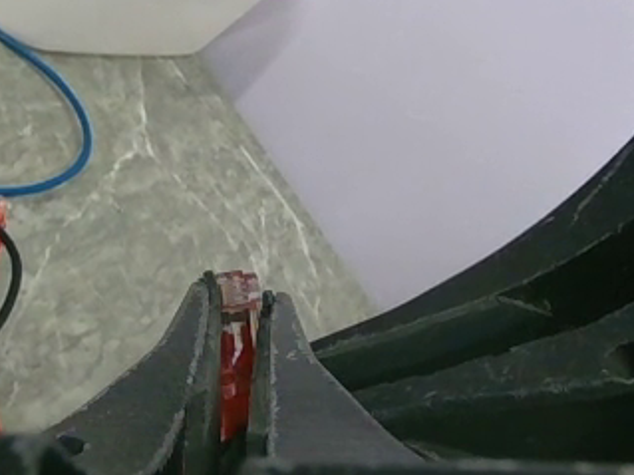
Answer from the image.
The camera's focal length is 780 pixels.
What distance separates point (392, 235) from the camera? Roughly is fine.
80 centimeters
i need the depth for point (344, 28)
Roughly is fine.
78 centimeters
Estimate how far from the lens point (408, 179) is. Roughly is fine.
78 centimeters
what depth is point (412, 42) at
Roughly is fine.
75 centimeters
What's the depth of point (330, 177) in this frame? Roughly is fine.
82 centimeters
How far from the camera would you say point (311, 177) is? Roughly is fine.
83 centimeters
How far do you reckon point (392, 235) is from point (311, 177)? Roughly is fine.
11 centimeters
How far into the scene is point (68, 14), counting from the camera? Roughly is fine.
57 centimeters
